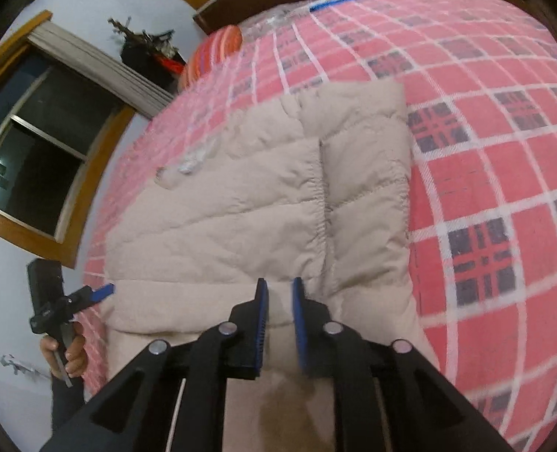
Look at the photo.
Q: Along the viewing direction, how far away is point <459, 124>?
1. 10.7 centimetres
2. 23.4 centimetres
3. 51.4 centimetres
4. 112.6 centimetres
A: 1
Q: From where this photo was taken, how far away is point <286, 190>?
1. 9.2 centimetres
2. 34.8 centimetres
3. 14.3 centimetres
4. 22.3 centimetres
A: 3
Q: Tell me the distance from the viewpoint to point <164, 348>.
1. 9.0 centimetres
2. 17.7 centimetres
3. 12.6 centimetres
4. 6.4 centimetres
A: 4
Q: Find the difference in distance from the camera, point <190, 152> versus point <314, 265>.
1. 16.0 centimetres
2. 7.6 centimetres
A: 1
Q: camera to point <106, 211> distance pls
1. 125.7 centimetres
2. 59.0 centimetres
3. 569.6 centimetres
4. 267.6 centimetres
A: 2
